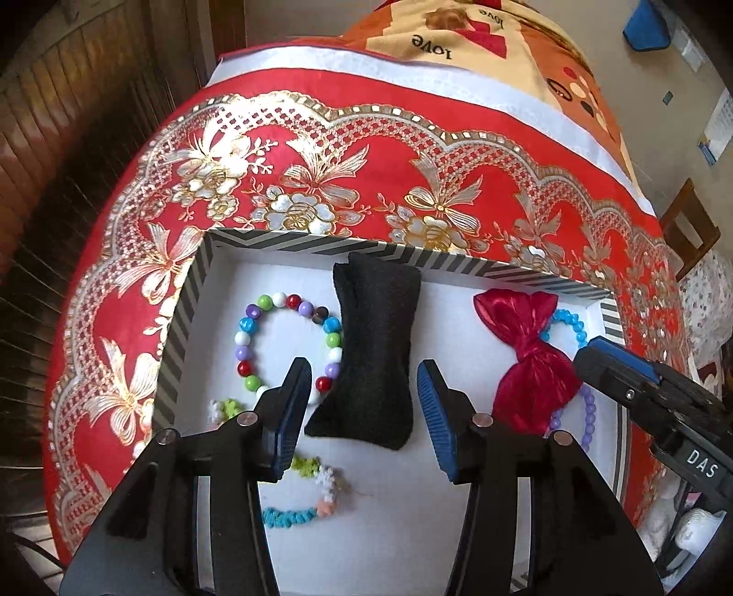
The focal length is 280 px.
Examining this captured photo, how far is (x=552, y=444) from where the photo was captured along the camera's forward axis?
6.0 cm

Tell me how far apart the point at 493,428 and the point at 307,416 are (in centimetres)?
10.7

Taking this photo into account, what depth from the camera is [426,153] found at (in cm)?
22.1

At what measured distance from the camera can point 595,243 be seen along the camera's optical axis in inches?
9.85

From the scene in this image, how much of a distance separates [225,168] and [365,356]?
0.205 m

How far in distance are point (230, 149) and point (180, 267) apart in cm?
12.1

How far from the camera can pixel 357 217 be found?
21.0 centimetres

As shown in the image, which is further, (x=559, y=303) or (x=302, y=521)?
(x=559, y=303)

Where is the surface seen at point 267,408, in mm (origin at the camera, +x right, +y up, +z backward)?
(-31, -35, -84)

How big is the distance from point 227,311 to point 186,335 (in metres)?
0.033

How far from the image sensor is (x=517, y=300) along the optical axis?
18.6 cm

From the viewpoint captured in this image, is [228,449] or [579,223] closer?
[228,449]

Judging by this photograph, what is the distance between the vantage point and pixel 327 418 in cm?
12.7

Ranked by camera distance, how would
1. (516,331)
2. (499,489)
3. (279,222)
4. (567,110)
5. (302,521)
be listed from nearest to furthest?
(499,489)
(302,521)
(516,331)
(279,222)
(567,110)

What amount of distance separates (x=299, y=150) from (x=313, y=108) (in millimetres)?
50

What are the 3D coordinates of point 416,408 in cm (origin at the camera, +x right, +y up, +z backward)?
(3.2, -6.5, -16.0)

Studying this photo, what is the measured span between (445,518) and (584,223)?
0.331m

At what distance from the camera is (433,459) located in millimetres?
149

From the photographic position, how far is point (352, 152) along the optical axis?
0.713 ft

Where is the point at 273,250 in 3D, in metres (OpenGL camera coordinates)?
(-0.055, 0.031, -0.166)

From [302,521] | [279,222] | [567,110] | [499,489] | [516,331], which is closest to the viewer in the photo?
[499,489]

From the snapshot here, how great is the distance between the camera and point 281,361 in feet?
0.521
